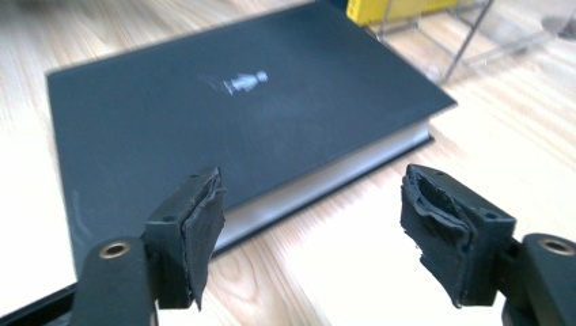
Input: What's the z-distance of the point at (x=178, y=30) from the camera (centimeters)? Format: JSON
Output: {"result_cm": 27.8}
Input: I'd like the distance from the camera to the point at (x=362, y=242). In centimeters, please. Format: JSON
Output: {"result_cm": 16.3}
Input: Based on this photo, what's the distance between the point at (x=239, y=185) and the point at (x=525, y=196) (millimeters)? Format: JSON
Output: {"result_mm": 176}
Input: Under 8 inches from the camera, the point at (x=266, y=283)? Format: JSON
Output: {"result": true}
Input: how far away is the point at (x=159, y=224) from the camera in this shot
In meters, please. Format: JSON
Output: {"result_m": 0.064}
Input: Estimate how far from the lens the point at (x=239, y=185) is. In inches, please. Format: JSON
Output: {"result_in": 5.4}
